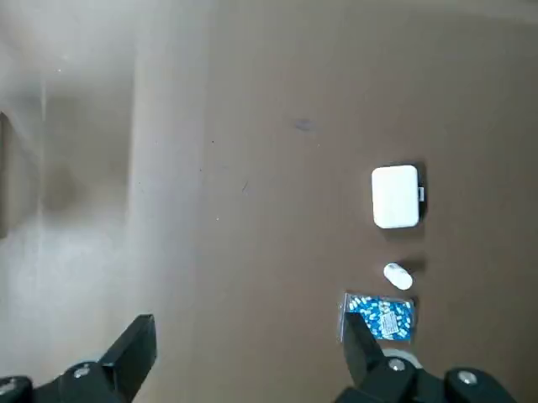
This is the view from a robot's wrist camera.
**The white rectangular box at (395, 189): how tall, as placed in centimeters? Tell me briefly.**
The white rectangular box at (395, 189) stands 3.6 cm high.

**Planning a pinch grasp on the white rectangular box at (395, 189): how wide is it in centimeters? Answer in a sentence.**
A grasp on the white rectangular box at (395, 189) requires a jaw opening of about 7.8 cm.

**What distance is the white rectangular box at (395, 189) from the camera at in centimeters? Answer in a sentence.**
In camera coordinates, the white rectangular box at (395, 189) has a depth of 56.9 cm.

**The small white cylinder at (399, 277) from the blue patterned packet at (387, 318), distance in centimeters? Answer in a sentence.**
The actual distance between the small white cylinder at (399, 277) and the blue patterned packet at (387, 318) is close to 9.9 cm.

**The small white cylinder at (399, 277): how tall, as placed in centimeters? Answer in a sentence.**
The small white cylinder at (399, 277) rises 5.5 cm from the work surface.

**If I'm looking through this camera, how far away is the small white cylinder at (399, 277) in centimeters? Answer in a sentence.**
From the viewpoint of this photo, the small white cylinder at (399, 277) is 57.2 cm away.

